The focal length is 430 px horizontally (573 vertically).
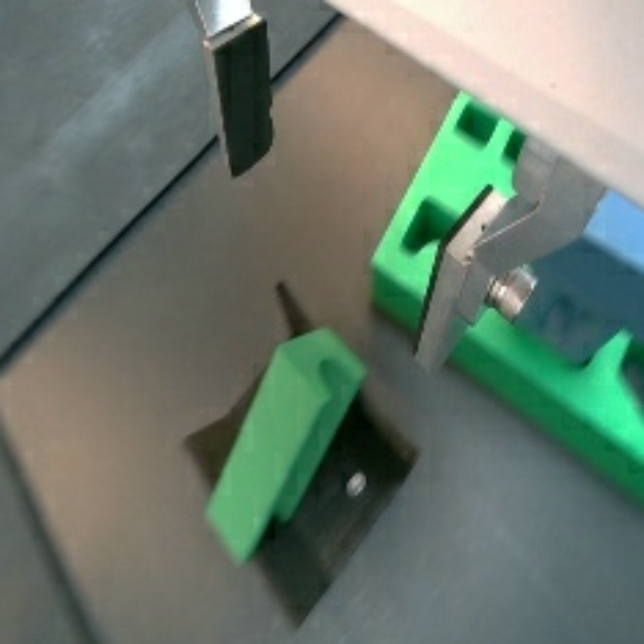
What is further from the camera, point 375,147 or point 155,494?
point 375,147

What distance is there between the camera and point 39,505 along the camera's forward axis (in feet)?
1.08

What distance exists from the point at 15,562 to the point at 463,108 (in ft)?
1.38

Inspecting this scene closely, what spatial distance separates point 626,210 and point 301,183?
0.846ft

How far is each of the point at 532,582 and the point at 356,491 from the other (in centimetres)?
12.4

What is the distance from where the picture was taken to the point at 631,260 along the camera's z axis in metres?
0.19

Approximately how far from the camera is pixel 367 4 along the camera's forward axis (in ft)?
0.27

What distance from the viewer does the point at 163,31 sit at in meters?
0.38

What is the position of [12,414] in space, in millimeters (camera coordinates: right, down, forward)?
(-262, 59, 353)

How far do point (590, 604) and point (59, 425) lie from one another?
1.322 ft

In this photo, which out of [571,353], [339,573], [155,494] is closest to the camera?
[571,353]

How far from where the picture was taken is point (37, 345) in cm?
36.9

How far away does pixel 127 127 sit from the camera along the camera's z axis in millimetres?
375

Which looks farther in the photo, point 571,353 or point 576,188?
point 571,353

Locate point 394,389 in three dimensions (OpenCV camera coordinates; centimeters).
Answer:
(5.6, 3.9, 33.1)

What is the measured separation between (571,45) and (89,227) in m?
0.40

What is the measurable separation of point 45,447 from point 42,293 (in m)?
0.10

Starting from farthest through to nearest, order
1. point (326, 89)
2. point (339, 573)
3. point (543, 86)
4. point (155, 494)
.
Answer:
point (326, 89), point (155, 494), point (339, 573), point (543, 86)

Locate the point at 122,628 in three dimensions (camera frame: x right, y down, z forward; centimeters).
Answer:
(-14.2, 16.4, 30.0)

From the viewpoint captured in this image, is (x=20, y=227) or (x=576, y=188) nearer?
(x=576, y=188)

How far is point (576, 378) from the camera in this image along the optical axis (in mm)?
272

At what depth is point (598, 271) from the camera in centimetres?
19.9

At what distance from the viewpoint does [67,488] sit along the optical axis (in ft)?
1.09
